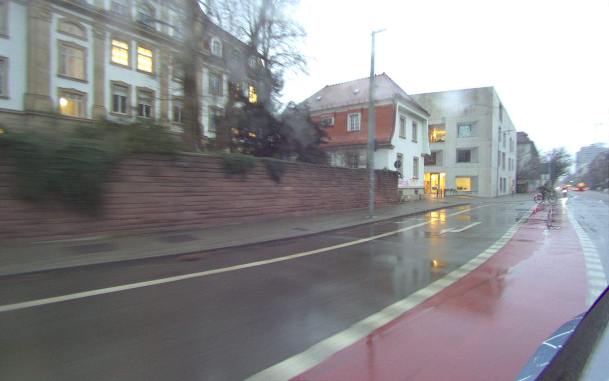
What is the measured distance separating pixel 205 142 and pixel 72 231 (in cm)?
993

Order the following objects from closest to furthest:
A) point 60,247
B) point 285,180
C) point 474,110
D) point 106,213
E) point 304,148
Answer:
point 60,247 → point 106,213 → point 285,180 → point 304,148 → point 474,110

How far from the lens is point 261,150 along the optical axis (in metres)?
20.0

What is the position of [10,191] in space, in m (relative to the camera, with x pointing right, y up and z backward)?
(-6.77, -0.10, -7.36)

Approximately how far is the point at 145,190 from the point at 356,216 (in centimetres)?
900

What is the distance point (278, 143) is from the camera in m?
16.5

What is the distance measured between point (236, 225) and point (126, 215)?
3.43 metres

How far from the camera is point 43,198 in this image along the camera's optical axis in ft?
24.5

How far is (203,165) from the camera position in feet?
34.6

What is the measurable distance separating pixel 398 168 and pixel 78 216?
893 inches

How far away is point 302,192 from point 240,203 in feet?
11.9

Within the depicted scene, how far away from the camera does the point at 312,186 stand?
1513cm

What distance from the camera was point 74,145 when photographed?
8.05m

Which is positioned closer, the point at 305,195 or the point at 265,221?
the point at 265,221

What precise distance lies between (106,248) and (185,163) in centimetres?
359

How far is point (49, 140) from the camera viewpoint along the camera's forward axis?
7.75m

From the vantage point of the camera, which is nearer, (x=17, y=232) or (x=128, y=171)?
(x=17, y=232)

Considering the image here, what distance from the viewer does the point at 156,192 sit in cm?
952

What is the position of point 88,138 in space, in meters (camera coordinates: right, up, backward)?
(-5.60, 1.22, -8.30)

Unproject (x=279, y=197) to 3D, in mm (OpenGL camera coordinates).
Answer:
(-880, -456, -13330)

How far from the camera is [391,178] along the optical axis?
73.1 feet

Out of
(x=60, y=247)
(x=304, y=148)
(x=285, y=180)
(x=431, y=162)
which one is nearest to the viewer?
(x=60, y=247)

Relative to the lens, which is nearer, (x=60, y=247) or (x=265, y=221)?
(x=60, y=247)
